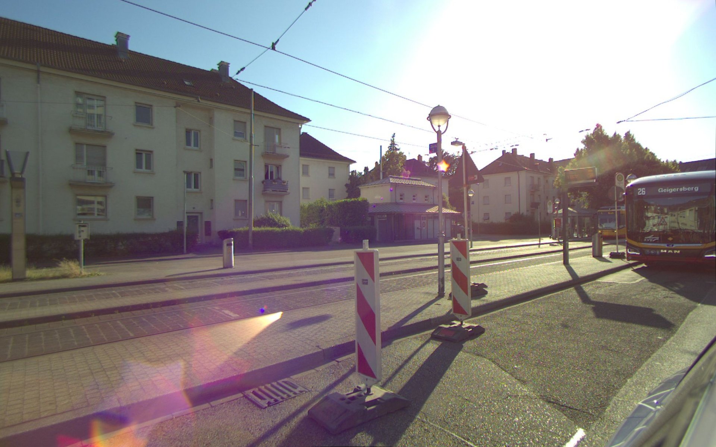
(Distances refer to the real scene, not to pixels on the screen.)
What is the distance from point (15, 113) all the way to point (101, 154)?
4136 millimetres

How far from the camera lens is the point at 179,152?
84.0 feet

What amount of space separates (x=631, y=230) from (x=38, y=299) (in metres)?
17.6

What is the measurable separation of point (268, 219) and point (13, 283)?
16.7 meters

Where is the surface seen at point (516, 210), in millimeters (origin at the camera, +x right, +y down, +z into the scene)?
(27138, -1374, 61589)

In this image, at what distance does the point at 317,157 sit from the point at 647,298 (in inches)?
1712

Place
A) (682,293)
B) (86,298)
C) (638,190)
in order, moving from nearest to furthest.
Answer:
(682,293) < (86,298) < (638,190)

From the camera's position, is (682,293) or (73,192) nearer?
(682,293)

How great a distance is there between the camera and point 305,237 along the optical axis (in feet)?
86.5

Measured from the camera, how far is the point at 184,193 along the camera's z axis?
69.5 feet

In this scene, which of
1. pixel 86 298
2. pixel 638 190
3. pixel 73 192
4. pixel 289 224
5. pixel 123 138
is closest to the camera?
pixel 86 298

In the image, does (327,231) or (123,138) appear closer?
(123,138)

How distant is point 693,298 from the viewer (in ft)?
24.1

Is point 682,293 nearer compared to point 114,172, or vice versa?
point 682,293

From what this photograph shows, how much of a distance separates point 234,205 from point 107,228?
803 centimetres

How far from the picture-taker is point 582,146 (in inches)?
2103

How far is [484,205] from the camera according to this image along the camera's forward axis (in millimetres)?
65766

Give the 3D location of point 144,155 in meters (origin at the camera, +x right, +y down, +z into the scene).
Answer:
(-13.43, -3.97, 23.87)

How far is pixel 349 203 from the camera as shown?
103 feet

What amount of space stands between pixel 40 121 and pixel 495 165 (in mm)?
61852

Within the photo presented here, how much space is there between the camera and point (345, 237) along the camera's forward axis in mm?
29855

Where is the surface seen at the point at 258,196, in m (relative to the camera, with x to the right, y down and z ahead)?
(-7.39, -1.73, 28.78)

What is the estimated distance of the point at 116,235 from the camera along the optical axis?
1899 centimetres
